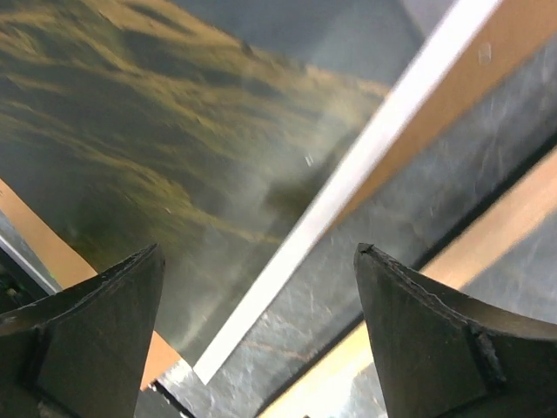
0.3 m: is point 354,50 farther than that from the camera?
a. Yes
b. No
b
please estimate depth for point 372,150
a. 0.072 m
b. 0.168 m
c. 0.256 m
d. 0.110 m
b
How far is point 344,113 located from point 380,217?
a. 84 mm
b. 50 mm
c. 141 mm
b
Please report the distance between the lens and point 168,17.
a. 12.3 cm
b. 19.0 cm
b
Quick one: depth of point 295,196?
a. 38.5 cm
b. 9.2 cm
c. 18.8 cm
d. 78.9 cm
c
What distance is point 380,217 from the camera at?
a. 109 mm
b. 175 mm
b
